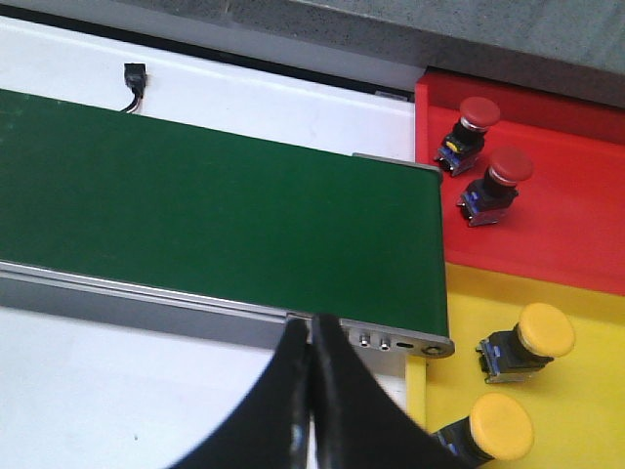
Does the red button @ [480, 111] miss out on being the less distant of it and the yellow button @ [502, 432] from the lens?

yes

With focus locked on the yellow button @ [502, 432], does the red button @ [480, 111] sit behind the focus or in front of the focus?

behind the focus

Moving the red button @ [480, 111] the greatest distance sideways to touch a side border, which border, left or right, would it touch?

left

